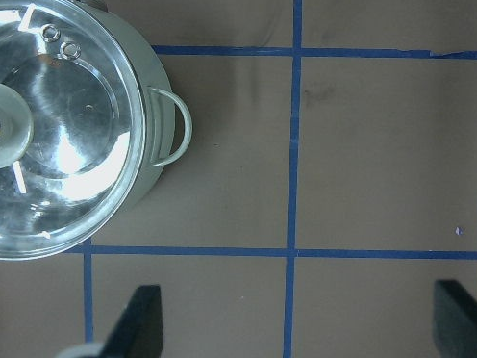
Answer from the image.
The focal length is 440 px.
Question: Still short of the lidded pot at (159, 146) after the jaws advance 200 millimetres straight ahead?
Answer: yes

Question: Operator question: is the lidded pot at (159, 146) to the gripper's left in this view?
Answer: yes

